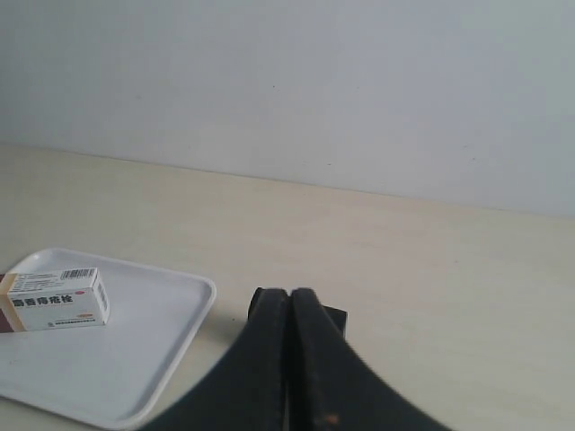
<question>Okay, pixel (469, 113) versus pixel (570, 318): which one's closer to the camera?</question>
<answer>pixel (570, 318)</answer>
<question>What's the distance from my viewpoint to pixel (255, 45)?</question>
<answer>63.1 cm</answer>
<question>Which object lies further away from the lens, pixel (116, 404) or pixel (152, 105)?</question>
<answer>pixel (152, 105)</answer>
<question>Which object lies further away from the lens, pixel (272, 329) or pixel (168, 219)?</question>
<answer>pixel (168, 219)</answer>
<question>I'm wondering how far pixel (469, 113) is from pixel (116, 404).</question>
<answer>54.6 cm</answer>
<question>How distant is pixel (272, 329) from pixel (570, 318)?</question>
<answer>53.3 cm</answer>
